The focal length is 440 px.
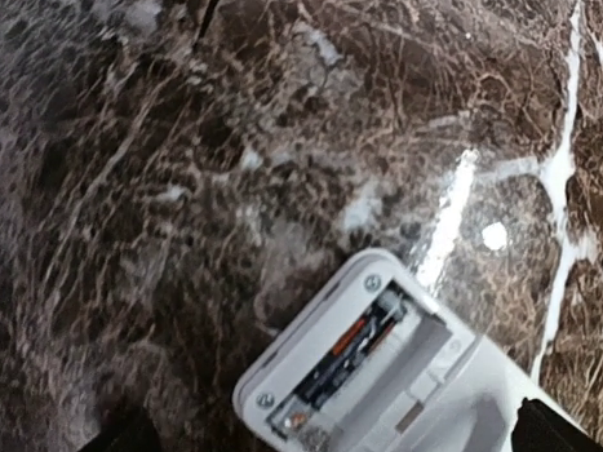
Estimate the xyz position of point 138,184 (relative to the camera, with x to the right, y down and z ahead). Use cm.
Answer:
(-4.1, -1.0, 10.6)

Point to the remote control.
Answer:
(377, 404)

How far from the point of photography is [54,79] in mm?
103

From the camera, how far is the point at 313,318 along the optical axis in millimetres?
97

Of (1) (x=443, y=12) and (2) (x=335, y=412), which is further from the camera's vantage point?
(1) (x=443, y=12)

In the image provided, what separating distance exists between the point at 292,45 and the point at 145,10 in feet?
0.140

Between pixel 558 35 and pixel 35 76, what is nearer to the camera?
pixel 35 76

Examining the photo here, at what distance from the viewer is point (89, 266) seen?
103mm

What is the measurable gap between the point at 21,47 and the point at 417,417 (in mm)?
144

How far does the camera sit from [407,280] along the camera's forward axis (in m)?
0.100

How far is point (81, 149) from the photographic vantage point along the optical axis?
104mm

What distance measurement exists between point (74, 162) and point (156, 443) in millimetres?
74

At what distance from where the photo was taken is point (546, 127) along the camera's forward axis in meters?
0.123

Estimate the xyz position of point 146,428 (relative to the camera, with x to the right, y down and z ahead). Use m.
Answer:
(-0.037, 0.048, 0.094)

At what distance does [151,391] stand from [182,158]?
6.0 cm

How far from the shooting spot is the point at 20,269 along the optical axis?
0.100m

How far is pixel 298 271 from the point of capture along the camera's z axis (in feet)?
0.363
